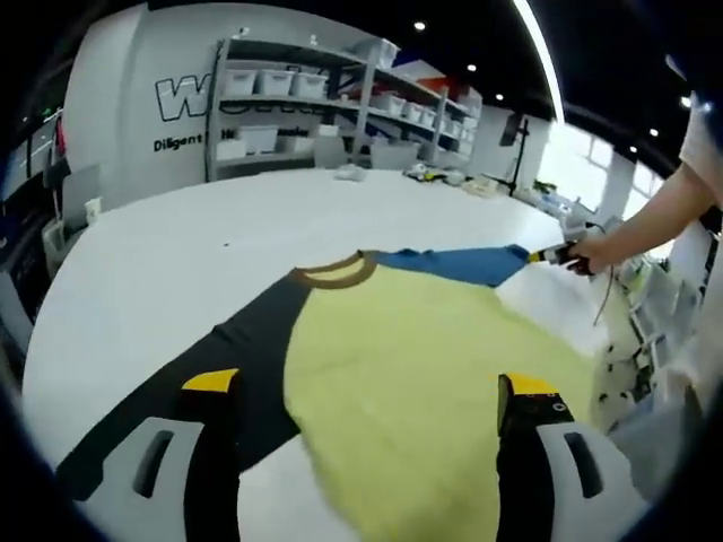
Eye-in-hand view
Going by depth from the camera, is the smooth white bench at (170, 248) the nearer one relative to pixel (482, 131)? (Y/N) Y.
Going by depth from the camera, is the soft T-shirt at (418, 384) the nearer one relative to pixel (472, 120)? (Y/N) Y.
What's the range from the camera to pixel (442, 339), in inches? 10.5 inches.
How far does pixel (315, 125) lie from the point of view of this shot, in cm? 212.8 centimetres.
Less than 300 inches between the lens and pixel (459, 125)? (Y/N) Y.
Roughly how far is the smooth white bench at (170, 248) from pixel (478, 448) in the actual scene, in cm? 54.3 centimetres.
